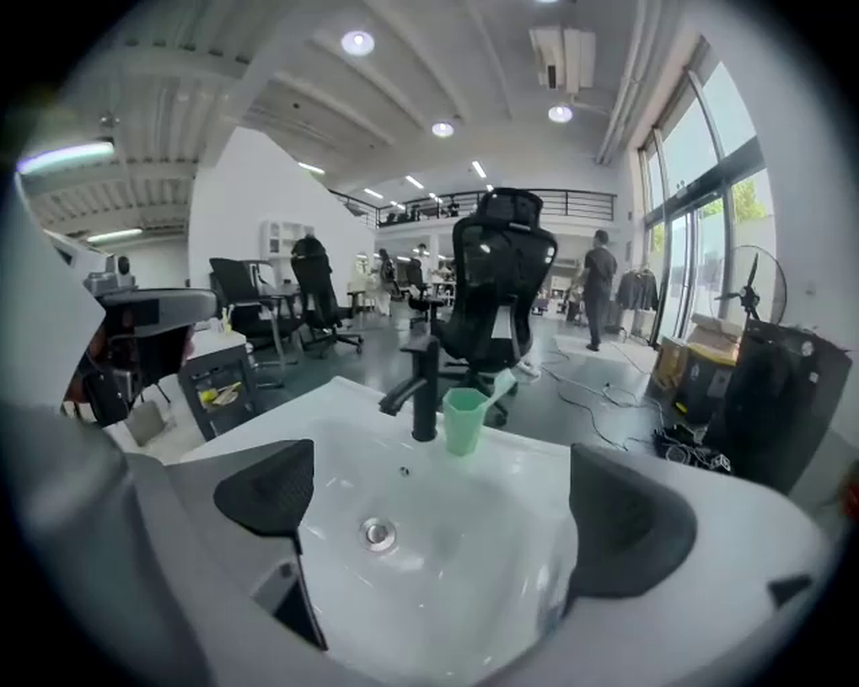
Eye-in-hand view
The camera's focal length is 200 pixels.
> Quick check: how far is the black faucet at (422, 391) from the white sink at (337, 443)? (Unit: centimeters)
I get 18.7 centimetres.
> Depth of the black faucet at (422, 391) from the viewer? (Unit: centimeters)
The camera is 30.4 centimetres from the black faucet at (422, 391).
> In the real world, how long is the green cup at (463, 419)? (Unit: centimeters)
I'd say 11.0 centimetres.
